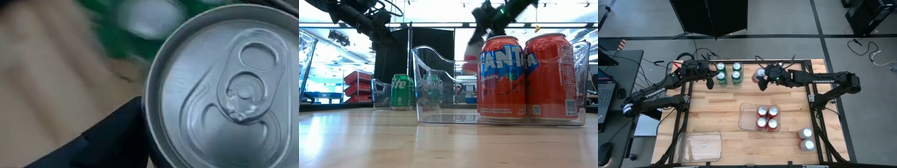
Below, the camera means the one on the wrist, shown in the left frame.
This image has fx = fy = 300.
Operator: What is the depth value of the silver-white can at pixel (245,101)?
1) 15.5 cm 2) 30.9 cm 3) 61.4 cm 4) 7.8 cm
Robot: 4)
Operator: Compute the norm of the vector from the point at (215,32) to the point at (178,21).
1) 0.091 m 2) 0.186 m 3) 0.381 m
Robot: 2)
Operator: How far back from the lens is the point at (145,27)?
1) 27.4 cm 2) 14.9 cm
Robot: 1)
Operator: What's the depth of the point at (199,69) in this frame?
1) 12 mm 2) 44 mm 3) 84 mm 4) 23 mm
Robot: 3)
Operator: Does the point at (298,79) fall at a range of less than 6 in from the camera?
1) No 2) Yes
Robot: 2)
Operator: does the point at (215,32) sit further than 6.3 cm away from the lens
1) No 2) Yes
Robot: 2)
